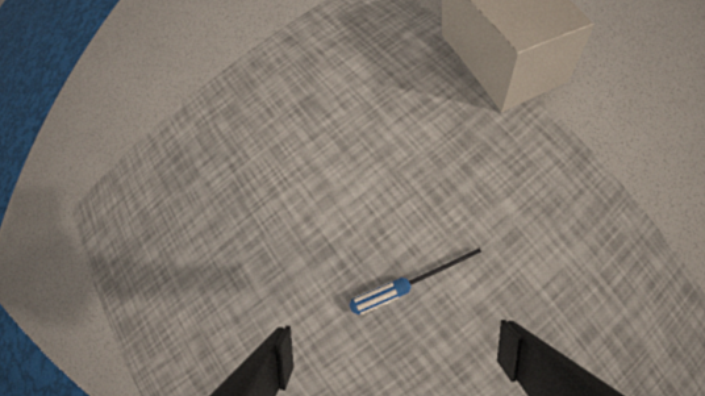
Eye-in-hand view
- What is the distance between the screwdriver at <396, 288> and the box at <513, 32>, measured point to point? [metres] Leave out the unit.
= 0.183
- What is the distance between point <340, 359> and point <688, 280>, measured point to point? [metres] Leave out the unit.
= 0.269
- What is the distance between point <424, 315> and point <233, 70>, measured point to point? [metres] Leave out the unit.
= 0.277
- What is the distance between point <393, 222> and point <309, 204>, measured point to point? [metres] Leave out the unit.
= 0.064
- From the camera, how far is the box at <513, 32>? [metres] Leave out the unit.
= 0.216
